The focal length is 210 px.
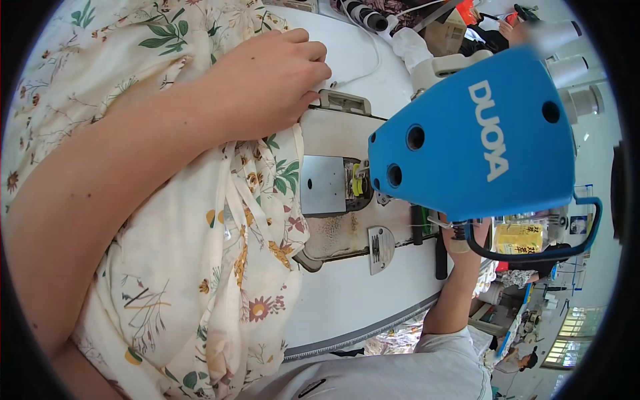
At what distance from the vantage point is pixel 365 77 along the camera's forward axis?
263mm

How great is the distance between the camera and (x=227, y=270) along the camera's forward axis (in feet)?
0.424

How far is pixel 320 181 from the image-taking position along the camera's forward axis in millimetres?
226

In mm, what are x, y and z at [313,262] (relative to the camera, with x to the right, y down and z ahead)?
(0, 75, 215)

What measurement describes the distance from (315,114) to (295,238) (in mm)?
143

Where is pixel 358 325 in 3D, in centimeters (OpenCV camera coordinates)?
(6.2, 18.0, 23.3)

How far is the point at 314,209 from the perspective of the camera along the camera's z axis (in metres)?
0.221

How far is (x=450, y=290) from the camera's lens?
0.865ft

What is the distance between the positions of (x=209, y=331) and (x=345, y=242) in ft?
0.564

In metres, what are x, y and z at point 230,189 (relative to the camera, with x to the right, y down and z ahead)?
(-0.066, -0.004, 0.154)

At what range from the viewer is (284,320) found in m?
0.150

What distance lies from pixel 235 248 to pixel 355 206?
0.150 meters

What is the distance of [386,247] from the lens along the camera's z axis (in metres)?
0.251

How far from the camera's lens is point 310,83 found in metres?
0.157

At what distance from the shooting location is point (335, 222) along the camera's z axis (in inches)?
9.04

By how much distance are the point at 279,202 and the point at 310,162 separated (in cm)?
6.0
